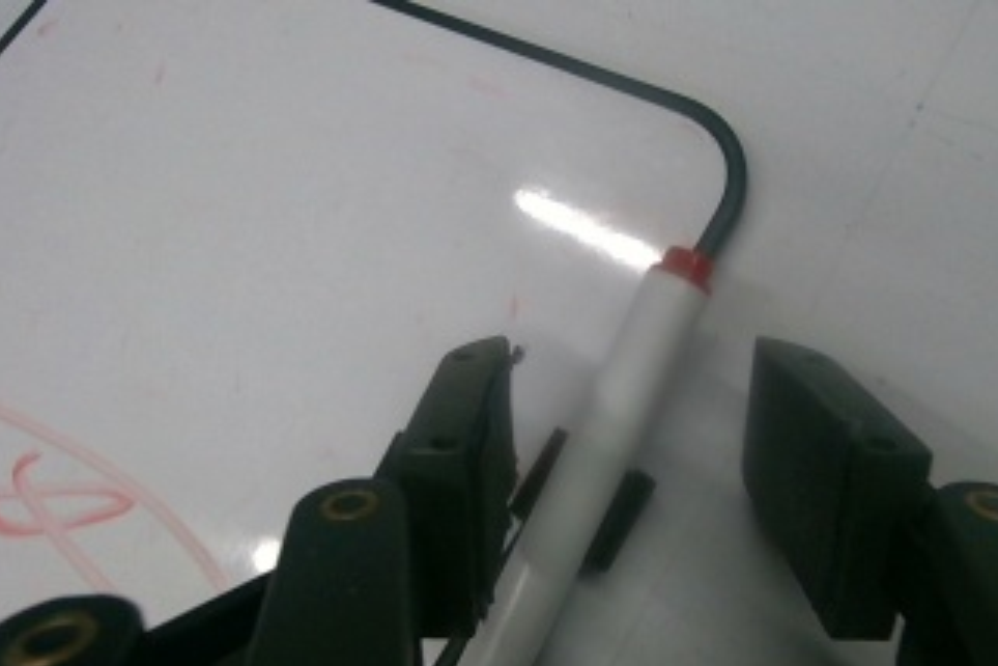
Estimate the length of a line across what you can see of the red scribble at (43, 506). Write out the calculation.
True span ≈ 2.0 cm
Edge pixels: (21, 538), (85, 449)
Apparent span = √((85 - 21)² + (538 - 449)²) = 110 px
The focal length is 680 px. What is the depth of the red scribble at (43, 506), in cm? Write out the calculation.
Distance from the camera = focal length · true span / apparent span = 680 · 2.0 / 110 = 12.4 cm
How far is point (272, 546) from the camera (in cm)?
12.0
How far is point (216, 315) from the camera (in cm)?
13.9
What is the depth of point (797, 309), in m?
0.116
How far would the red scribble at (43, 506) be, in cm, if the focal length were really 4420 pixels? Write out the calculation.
Distance from the camera = focal length · true span / apparent span = 4420 · 2.0 / 110 = 80.4 cm
